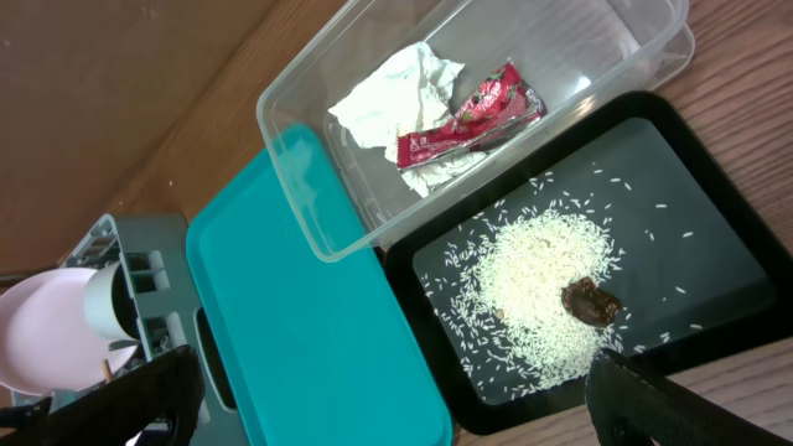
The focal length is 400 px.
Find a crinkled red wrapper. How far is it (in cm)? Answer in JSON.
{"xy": [504, 105], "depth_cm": 35.0}
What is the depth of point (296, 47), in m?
0.513
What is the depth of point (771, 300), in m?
0.272
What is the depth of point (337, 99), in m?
0.444
